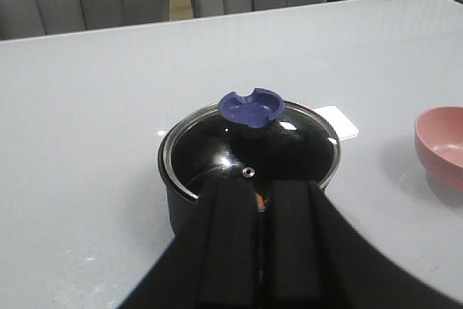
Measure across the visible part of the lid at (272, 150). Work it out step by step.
Physical size ≈ 16.6 cm
Opposite edges: (162, 154), (338, 148)
Apparent size = √((338 - 162)² + (154 - 148)²) = 176 px
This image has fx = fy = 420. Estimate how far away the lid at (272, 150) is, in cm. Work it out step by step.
Depth = focal length × physical size / apparent size = 420 × 16.6 / 176 = 39.6 cm
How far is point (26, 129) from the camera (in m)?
0.56
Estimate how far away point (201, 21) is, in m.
0.90
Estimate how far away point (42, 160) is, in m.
0.51
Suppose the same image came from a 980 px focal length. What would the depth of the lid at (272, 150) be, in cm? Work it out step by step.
Depth = focal length × physical size / apparent size = 980 × 16.6 / 176 = 92.4 cm
